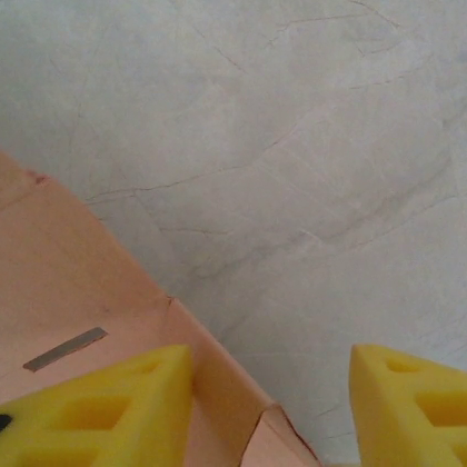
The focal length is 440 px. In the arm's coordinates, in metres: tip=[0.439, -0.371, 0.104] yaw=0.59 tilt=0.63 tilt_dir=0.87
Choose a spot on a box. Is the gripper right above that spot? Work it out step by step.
Box: at (22, 271)
Going straight down, the gripper lands at: (143, 250)
Offset right in the picture ≈ -0.038 m
Offset up in the picture ≈ 0.006 m, after correcting for the viewing angle (in raw pixels, the point is below the landing spot)
Picture right, in the arm's axes = (cos(yaw), sin(yaw)) = (cos(0.59), sin(0.59)) = (0.831, 0.556)
Picture up, in the arm's axes = (-sin(yaw), cos(yaw)) = (-0.556, 0.831)
Move = offset right × picture right + offset up × picture up = -0.038 × (0.831, 0.556) + 0.006 × (-0.556, 0.831) = (-0.035, -0.016) m
Target = tip + move = (0.439, -0.371) + (-0.035, -0.016) = (0.404, -0.387) m
Length of the move = √((-0.035)² + (-0.016)²) = 0.038 m
Lined up (within 0.02 m)? 0.038 ≥ 0.02, so no
